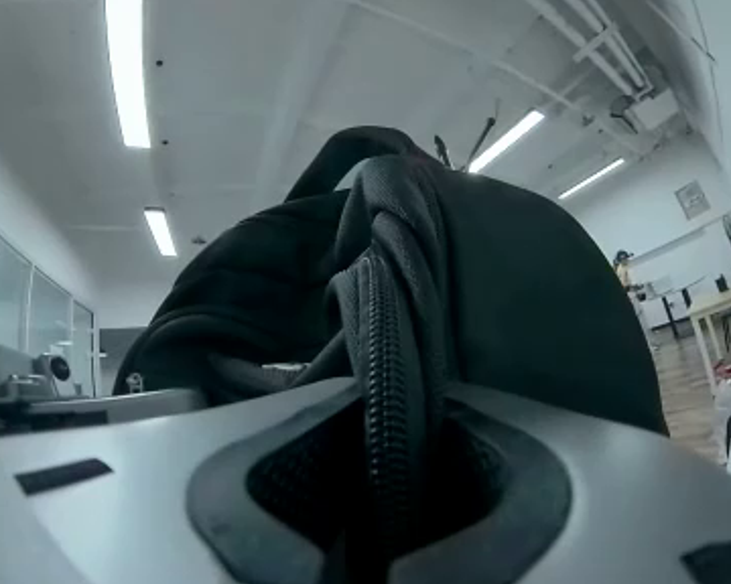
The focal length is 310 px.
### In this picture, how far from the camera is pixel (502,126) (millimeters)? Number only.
3272

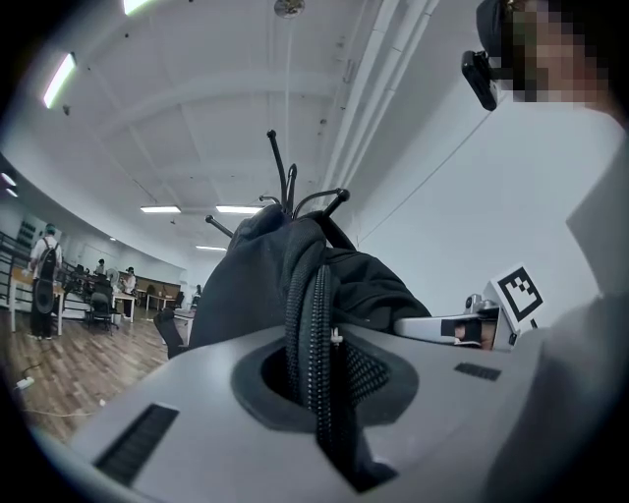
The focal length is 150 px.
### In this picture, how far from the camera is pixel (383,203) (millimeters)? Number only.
1537

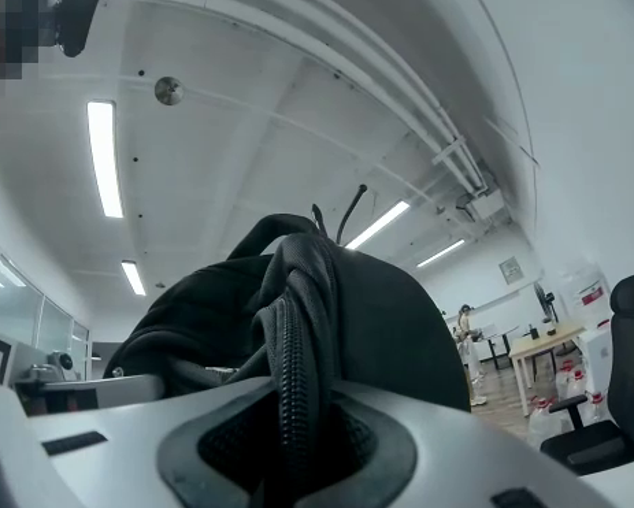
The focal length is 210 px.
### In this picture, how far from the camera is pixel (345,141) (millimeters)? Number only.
2557

